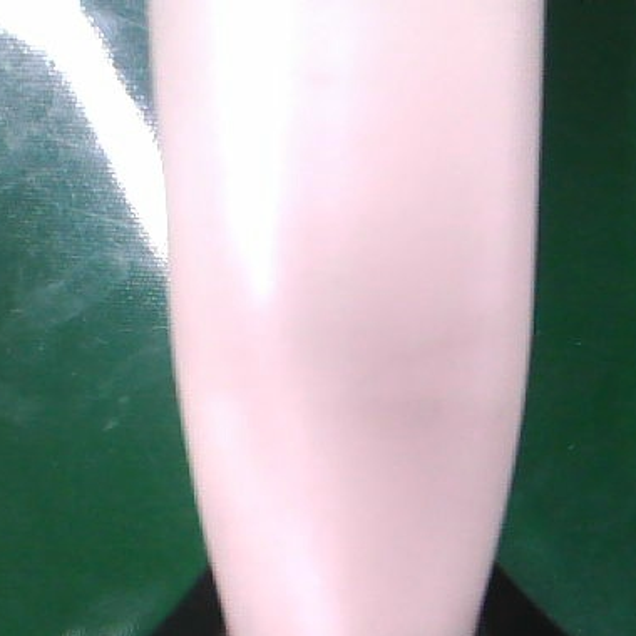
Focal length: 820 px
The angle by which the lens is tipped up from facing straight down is 8°.
